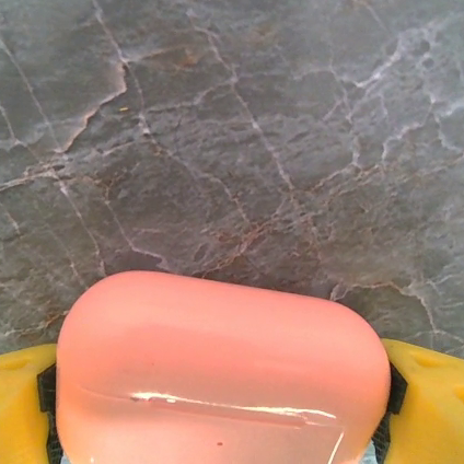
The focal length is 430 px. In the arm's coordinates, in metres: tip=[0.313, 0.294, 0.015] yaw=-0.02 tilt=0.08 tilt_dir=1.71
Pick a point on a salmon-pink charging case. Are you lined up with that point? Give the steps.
Salmon-pink charging case: at (183, 370)
Going straight down, the gripper lands at: (219, 358)
Gap right in the picture: about -0.005 m
Gap up in the picture: about 0.015 m (as if seen from straight overhead; perspective puts the point's pixel below the landing spot)
Picture right, in the arm's axes = (cos(yaw), sin(yaw)) = (cos(-0.02), sin(-0.02)) = (1.000, -0.020)
Picture up, in the arm's axes = (-sin(yaw), cos(yaw)) = (0.020, 1.000)
Move = gap right * picture right + gap up * picture up = -0.005 * (1.000, -0.020) + 0.015 * (0.020, 1.000) = (-0.005, 0.015) m
Goal = tip + move = (0.313, 0.294) + (-0.005, 0.015) = (0.308, 0.309) m
Length of the move = sqrt((-0.005)^2 + 0.015^2) = 0.016 m
Lined up (within 0.02 m)? 0.016 < 0.02, so yes
